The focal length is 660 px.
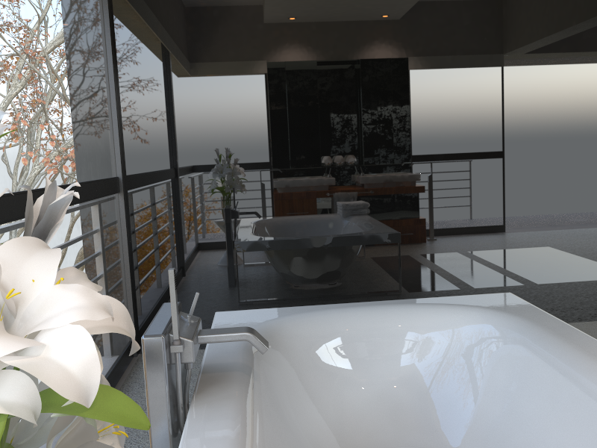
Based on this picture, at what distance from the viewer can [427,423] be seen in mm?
2573

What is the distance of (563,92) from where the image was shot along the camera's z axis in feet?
13.3

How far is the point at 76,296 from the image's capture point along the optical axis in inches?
26.4

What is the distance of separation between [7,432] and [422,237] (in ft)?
11.5

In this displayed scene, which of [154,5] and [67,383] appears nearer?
[67,383]

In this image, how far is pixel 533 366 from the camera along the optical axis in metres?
2.23

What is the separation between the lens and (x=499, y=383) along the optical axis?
7.95 feet

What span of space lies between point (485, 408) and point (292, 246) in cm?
187

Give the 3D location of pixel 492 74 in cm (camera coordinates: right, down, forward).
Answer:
(119, -92, 402)

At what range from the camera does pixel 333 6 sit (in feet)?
12.9

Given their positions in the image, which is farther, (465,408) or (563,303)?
(563,303)

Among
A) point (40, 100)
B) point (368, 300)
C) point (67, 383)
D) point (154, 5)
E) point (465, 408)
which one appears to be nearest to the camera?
point (67, 383)

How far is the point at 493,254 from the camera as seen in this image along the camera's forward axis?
13.6 ft

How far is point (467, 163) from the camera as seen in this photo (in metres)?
4.07

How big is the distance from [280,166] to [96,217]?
2.47m

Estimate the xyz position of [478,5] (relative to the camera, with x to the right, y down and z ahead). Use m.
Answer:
(1.09, -1.32, 3.98)

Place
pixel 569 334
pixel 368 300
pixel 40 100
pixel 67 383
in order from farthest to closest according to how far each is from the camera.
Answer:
pixel 40 100 > pixel 368 300 > pixel 569 334 > pixel 67 383

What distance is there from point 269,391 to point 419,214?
6.98ft

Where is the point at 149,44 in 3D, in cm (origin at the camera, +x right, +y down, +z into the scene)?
(-86, -104, 389)

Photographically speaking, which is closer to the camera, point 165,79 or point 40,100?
point 165,79

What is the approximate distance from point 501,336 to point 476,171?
179 cm

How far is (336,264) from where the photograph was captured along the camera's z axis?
13.4ft

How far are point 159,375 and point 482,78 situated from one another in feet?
9.88
